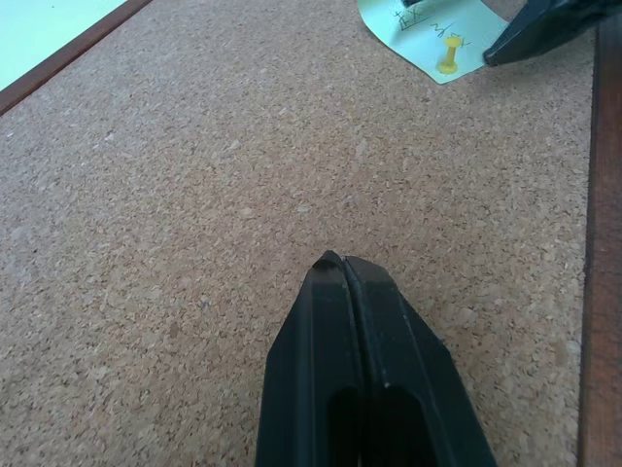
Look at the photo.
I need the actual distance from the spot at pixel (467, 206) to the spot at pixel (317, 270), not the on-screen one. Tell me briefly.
Straight line: 0.054 m.

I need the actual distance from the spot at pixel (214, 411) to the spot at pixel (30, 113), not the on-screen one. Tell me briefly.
Straight line: 0.189 m.

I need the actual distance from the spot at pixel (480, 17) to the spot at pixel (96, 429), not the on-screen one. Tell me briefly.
Straight line: 0.217 m.

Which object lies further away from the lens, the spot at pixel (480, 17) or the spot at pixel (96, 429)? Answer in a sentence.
That would be the spot at pixel (480, 17).

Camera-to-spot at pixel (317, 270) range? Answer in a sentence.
That's 0.092 m.

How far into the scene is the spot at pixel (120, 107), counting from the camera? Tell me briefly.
Close to 0.179 m.

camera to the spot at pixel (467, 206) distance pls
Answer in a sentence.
The depth is 0.115 m.

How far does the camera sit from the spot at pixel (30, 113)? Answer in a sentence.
I'd say 0.191 m.

